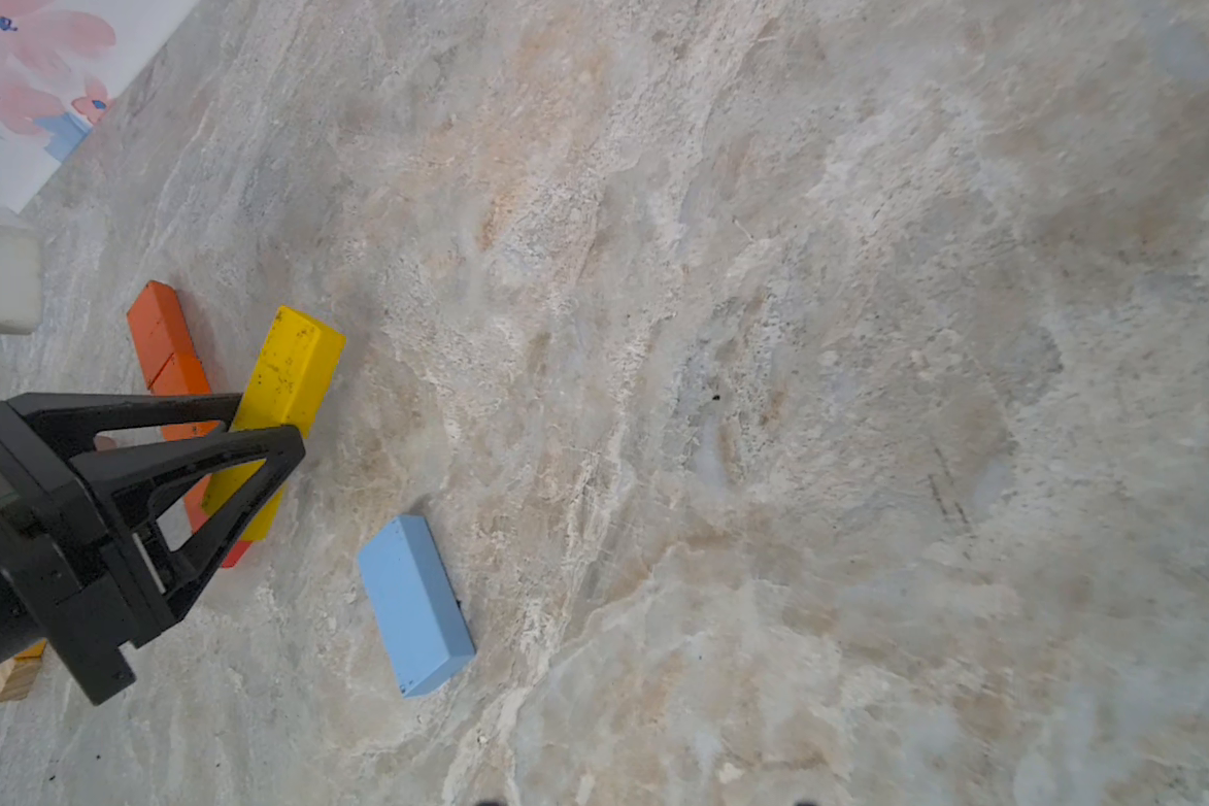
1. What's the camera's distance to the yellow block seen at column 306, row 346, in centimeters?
about 28.8 centimeters
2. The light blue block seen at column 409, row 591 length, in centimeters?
about 6.3 centimeters
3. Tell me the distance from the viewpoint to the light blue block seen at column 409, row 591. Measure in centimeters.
about 27.1 centimeters
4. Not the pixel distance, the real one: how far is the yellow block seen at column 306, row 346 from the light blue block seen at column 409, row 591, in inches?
about 4.1 inches
